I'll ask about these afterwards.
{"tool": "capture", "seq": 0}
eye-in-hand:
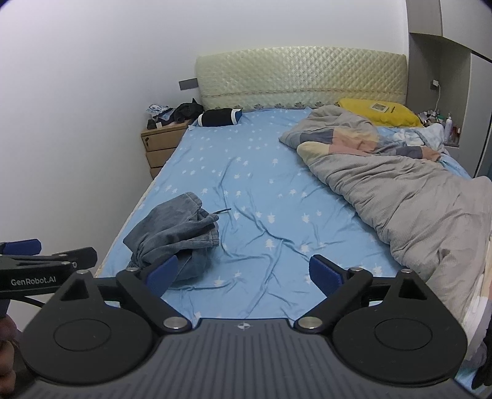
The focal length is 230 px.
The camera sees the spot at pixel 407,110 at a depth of 1.3m.
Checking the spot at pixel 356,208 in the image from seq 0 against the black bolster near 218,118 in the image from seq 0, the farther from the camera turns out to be the black bolster near 218,118 in the image from seq 0.
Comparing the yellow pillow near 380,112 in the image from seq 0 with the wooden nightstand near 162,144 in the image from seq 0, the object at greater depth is the wooden nightstand.
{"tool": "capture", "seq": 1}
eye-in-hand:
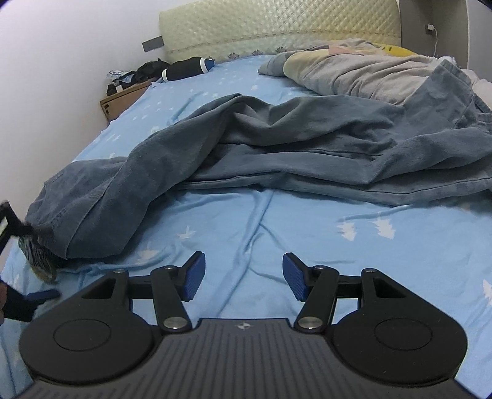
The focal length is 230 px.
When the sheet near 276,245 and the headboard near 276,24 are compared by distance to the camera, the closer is the sheet.
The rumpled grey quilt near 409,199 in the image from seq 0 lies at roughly 0.5m from the camera.
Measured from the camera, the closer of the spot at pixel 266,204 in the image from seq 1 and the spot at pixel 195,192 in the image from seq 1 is the spot at pixel 266,204 in the image from seq 1.
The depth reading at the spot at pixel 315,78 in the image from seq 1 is 0.5m.
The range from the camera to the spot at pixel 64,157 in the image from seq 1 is 1.0m.
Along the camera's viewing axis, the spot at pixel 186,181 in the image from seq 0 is 1.0m out.
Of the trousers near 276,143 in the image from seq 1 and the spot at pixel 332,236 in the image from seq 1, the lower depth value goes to the spot at pixel 332,236 in the image from seq 1.
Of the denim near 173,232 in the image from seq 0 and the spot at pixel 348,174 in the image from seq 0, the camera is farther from the spot at pixel 348,174 in the image from seq 0.
